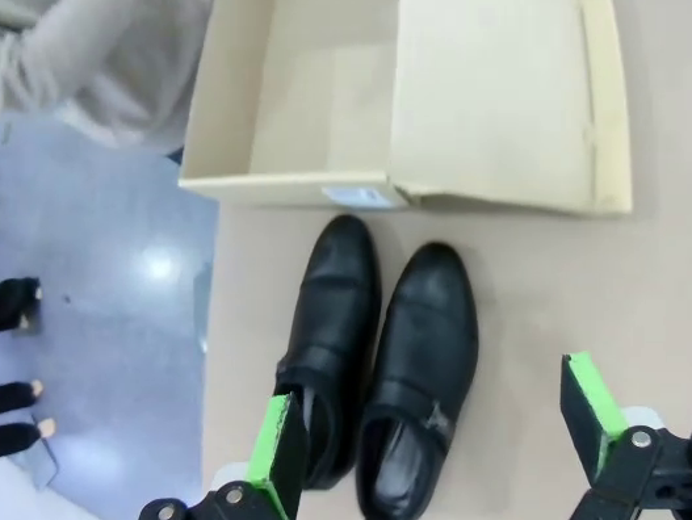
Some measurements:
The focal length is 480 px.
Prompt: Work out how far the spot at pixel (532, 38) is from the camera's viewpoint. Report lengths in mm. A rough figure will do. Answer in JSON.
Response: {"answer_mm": 404}

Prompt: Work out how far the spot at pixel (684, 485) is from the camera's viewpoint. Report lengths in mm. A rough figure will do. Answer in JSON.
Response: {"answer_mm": 76}

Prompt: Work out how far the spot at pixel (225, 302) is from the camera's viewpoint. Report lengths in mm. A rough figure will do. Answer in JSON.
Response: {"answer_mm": 551}

